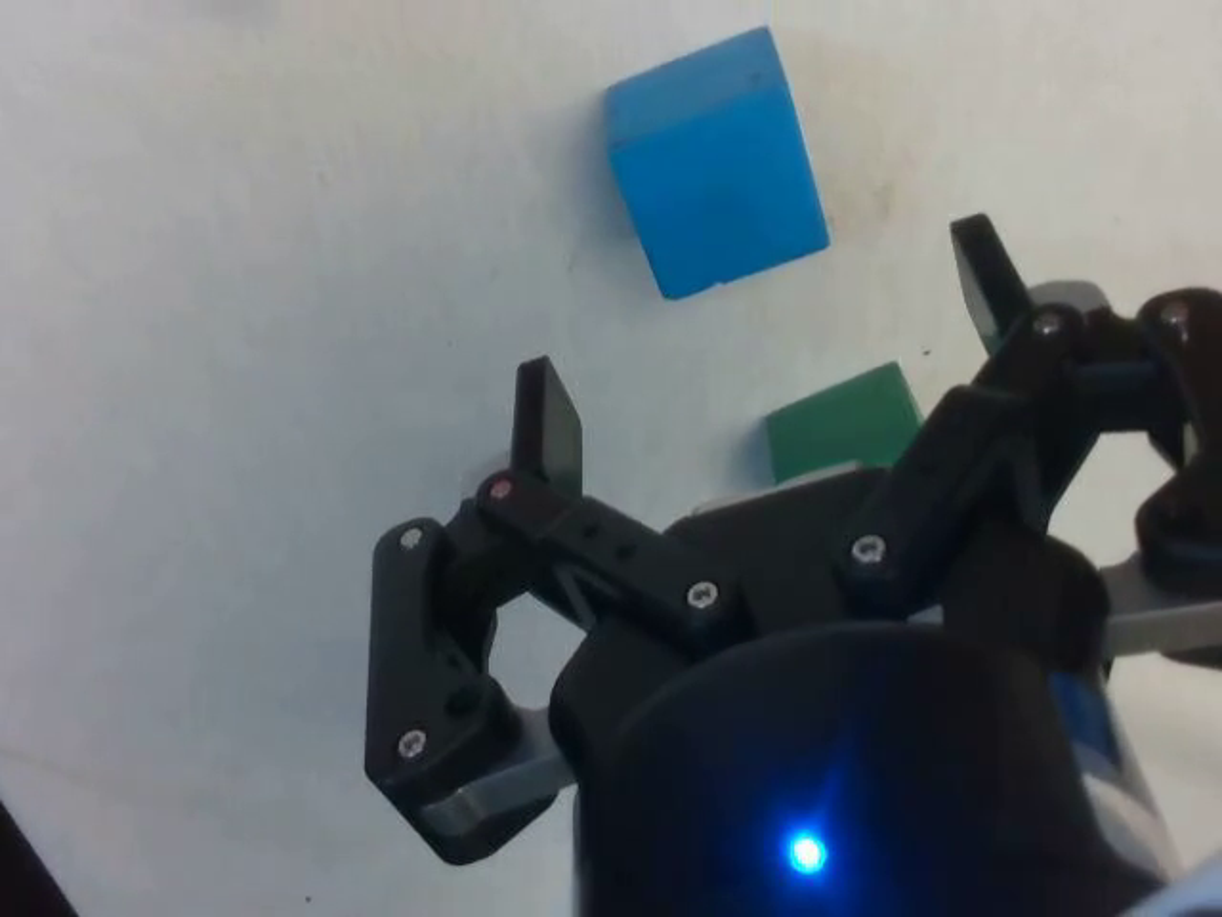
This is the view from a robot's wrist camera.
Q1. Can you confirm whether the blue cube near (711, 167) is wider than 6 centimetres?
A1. No.

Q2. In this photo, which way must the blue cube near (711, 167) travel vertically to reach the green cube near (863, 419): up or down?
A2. Down.

